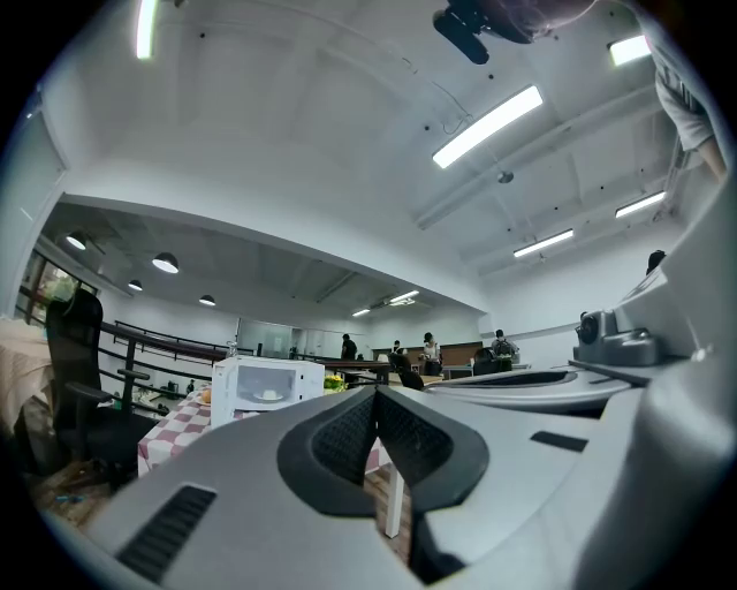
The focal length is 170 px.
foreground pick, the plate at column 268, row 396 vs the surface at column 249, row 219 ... plate at column 268, row 396
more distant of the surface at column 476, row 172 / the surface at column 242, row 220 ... surface at column 476, row 172
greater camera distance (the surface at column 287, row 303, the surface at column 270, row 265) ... surface at column 287, row 303
